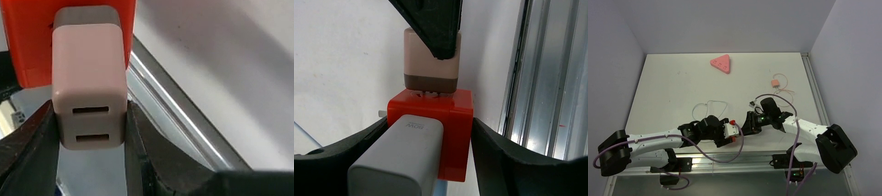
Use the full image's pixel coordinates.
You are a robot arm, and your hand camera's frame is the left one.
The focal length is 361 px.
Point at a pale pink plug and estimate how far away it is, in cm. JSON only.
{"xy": [91, 83], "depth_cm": 11.9}
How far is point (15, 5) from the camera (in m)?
0.143
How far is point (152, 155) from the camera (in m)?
0.088
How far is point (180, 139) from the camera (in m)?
0.262
